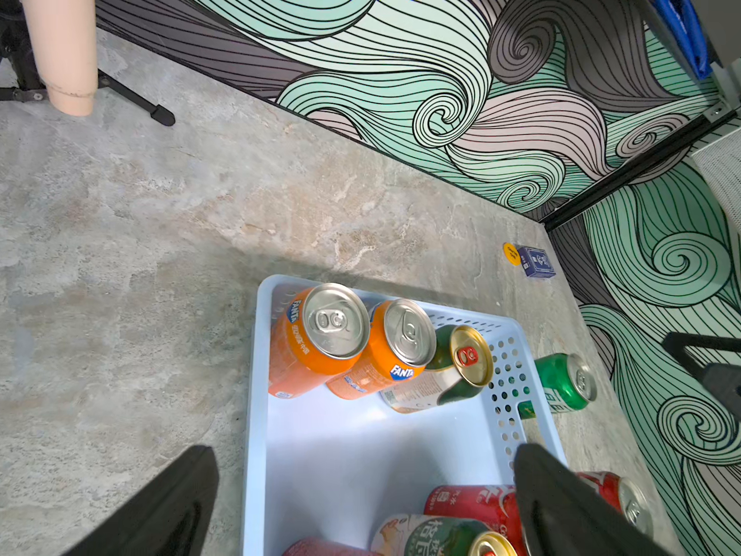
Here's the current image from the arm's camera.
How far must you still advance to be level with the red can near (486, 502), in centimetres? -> 9.3cm
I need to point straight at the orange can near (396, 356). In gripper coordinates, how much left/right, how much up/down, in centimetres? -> right: 2.4cm; down: 6.7cm
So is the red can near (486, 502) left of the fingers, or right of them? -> right
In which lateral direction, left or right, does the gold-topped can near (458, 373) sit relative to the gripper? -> right
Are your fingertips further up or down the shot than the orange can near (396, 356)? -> down
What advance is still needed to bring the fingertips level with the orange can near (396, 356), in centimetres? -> 12.8cm
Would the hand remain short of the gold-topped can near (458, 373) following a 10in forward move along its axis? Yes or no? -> no
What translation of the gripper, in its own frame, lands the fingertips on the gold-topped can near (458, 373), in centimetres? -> right: 8.1cm; down: 9.8cm; forward: 14.4cm
